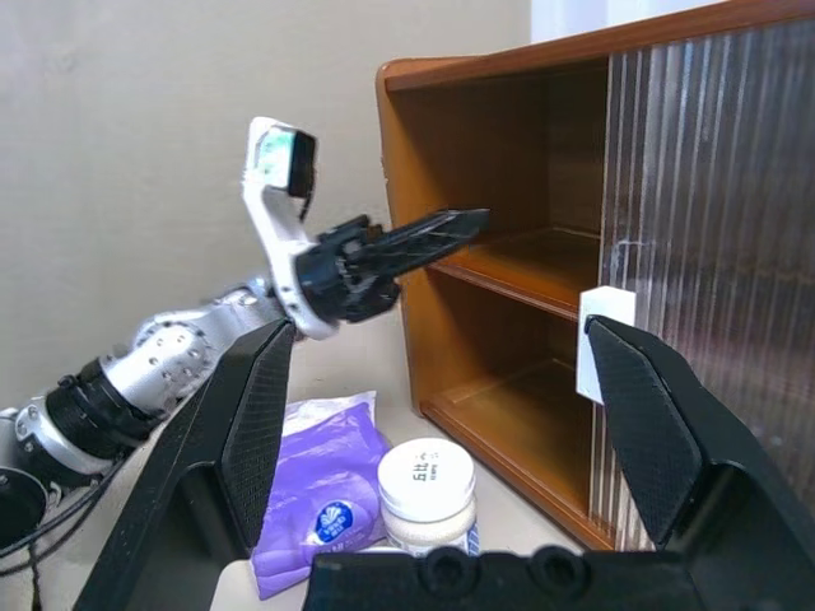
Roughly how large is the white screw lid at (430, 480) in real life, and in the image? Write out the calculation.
True size ≈ 5.0 cm
Edges: (378, 480), (474, 480)
Size in pixels = 474 − 378 = 96 px
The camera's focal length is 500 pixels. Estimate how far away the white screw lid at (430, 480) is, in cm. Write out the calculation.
Distance = focal length × true size ÷ size in pixels = 500 × 5.0 ÷ 96 = 26.0 cm
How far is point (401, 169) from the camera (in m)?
0.39
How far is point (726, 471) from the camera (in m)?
0.07
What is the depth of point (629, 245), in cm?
23.3
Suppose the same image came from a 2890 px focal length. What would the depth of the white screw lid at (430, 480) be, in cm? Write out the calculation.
Distance = focal length × true size ÷ size in pixels = 2890 × 5.0 ÷ 96 = 150.5 cm
